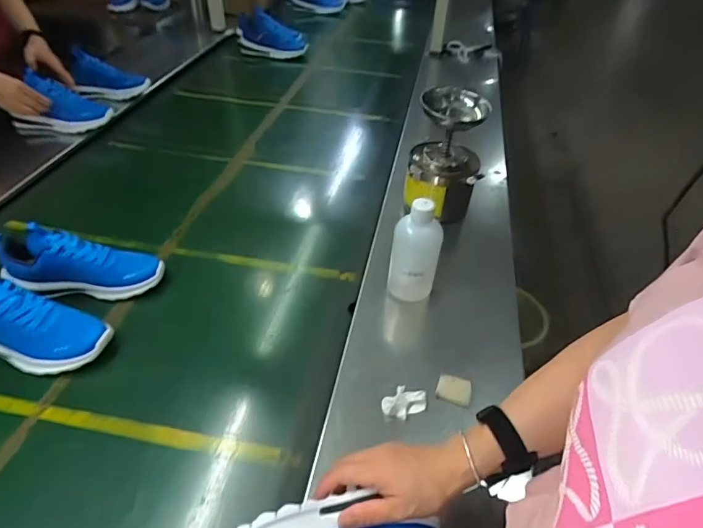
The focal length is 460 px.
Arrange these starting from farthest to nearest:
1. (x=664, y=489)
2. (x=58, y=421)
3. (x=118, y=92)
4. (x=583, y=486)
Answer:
(x=118, y=92) → (x=58, y=421) → (x=583, y=486) → (x=664, y=489)

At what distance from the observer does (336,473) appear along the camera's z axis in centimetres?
46.2

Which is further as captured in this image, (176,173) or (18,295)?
(176,173)

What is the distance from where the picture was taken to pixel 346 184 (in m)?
1.23

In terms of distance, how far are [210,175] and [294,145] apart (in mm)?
267

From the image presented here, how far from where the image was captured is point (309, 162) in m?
1.47

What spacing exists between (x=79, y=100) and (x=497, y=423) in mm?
1320

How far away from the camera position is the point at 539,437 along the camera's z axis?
0.43m

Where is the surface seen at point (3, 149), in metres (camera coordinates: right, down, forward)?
(-0.902, -0.297, 1.185)

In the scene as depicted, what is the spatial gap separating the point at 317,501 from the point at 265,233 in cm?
91.0

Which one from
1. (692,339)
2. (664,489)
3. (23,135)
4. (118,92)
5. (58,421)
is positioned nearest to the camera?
(664,489)

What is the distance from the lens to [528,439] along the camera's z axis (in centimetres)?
43.8

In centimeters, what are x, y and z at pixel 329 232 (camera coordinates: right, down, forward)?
(-6.6, -9.5, 137.5)

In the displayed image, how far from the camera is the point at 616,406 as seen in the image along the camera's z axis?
0.27m

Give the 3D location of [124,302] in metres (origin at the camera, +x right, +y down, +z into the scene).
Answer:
(-0.402, 0.068, 0.807)

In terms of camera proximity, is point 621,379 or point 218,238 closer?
point 621,379

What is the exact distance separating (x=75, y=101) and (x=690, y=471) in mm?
1440

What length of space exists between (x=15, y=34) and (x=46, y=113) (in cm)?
21.1

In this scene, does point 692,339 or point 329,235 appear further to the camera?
point 329,235

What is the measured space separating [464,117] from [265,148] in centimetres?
66.8

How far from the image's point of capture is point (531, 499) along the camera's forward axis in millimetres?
410

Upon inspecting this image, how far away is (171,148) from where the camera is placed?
1274 mm

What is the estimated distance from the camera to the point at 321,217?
1357 millimetres
